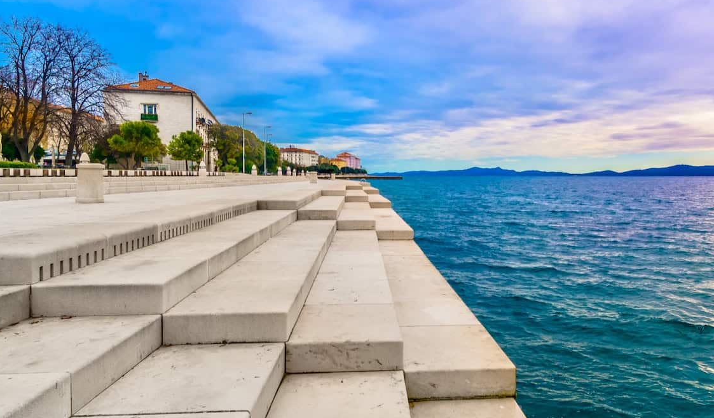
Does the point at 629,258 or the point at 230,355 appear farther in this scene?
the point at 629,258

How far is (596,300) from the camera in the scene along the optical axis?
1201 cm

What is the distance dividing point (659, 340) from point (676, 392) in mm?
2509

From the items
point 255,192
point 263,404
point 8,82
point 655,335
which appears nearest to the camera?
point 263,404

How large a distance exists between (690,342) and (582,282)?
17.4ft

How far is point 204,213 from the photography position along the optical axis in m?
7.10

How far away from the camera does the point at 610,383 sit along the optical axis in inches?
271

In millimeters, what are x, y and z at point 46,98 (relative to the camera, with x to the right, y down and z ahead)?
(-23365, -8327, 33882)

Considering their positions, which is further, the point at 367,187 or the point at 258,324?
the point at 367,187

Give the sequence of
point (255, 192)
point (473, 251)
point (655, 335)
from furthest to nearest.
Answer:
point (473, 251)
point (255, 192)
point (655, 335)

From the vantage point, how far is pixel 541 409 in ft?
19.2

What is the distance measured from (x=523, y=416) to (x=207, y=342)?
2336 mm

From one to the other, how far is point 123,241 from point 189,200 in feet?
23.7

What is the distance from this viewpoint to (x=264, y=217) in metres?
8.63

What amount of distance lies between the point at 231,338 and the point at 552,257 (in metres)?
18.2

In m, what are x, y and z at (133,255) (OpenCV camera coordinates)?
(-2.21, 0.46, 4.46)

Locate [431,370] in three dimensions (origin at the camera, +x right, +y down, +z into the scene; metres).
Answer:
(0.55, 1.21, 3.49)

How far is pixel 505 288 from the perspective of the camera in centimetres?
1332

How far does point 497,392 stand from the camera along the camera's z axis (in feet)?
11.8

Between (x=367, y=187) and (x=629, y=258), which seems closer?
(x=629, y=258)

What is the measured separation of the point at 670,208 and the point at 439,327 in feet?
187

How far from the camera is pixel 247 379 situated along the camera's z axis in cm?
268

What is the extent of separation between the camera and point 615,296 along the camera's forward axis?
12.4m
